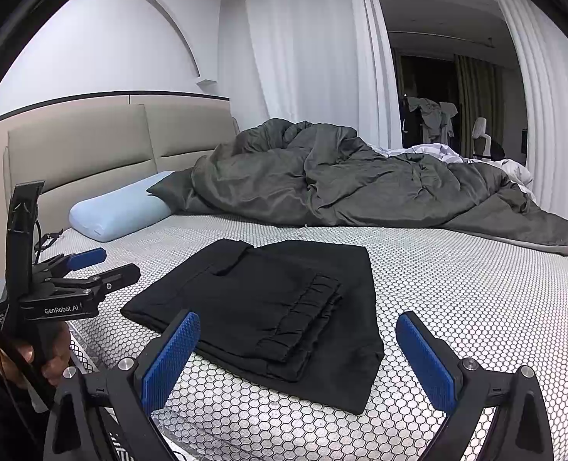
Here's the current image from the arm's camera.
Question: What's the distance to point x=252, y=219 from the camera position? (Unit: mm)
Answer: 783

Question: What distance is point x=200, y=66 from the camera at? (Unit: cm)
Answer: 190.5

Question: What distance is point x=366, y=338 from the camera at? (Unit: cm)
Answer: 22.2

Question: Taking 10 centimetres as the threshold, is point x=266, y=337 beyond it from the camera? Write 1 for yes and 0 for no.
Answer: 1

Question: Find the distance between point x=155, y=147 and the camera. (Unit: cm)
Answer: 136.7

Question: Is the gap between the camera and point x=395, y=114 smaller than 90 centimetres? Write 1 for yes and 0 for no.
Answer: 0

